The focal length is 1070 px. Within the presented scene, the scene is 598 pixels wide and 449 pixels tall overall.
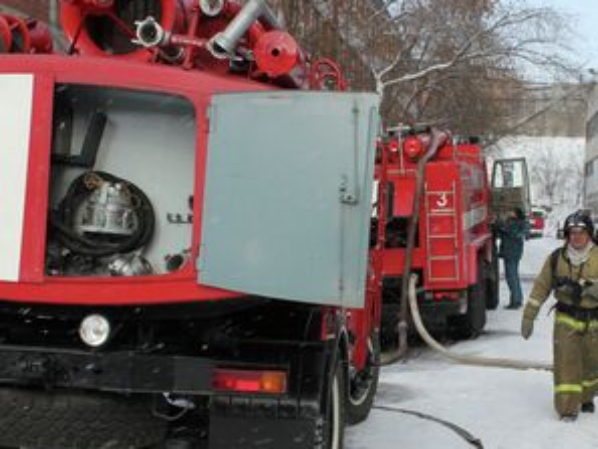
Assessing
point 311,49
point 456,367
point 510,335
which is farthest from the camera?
point 311,49

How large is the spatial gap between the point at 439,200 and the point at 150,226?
7.33 m

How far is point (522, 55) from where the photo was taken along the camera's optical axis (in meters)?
25.7

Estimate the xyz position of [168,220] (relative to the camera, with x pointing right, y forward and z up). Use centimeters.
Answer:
(-59, 492, 2)

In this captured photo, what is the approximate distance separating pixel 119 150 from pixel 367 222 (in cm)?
123

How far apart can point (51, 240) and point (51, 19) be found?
14578mm

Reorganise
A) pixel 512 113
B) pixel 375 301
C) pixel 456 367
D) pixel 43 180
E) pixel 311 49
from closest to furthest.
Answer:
pixel 43 180, pixel 375 301, pixel 456 367, pixel 311 49, pixel 512 113

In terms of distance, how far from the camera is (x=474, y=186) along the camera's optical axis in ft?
42.8

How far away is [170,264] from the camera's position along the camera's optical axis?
4.86 m

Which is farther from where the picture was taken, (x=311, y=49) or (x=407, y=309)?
(x=311, y=49)

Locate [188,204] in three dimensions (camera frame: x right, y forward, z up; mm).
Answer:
(-498, 4905, 90)

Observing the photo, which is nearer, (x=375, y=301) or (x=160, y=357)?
(x=160, y=357)

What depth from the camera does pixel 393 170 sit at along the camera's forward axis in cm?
1193

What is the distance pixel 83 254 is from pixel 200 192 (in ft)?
2.30

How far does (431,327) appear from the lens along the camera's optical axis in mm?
12737

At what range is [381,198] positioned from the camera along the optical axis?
23.6 feet

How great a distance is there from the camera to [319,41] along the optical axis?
2176cm

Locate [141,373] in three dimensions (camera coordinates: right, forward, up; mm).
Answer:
(-688, 4755, -656)

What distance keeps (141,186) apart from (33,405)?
3.59 ft

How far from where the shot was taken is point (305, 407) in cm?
491

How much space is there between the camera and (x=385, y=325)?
1204 cm

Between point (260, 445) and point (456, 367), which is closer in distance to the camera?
point (260, 445)

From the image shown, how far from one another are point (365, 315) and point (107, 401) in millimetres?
2619
